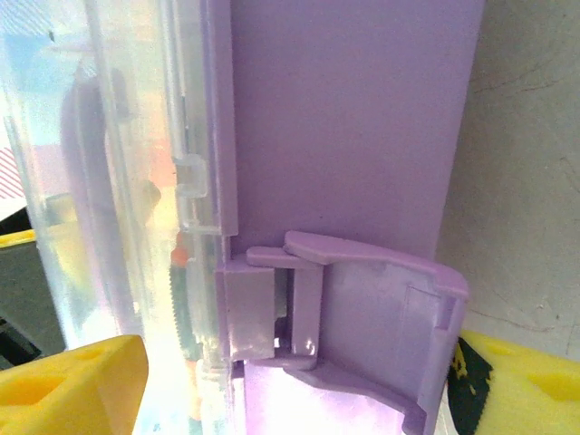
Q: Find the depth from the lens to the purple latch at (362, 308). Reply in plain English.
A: In this image, the depth of the purple latch at (362, 308) is roughly 8.3 centimetres.
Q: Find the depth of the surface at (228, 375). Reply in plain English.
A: In this image, the depth of the surface at (228, 375) is roughly 8.9 centimetres.
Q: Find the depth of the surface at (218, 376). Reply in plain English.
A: In this image, the depth of the surface at (218, 376) is roughly 9.0 centimetres.
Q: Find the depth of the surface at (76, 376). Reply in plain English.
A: In this image, the depth of the surface at (76, 376) is roughly 6.8 centimetres.
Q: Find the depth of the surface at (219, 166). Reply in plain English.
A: In this image, the depth of the surface at (219, 166) is roughly 7.4 centimetres.
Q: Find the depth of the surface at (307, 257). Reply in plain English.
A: In this image, the depth of the surface at (307, 257) is roughly 7.9 centimetres.
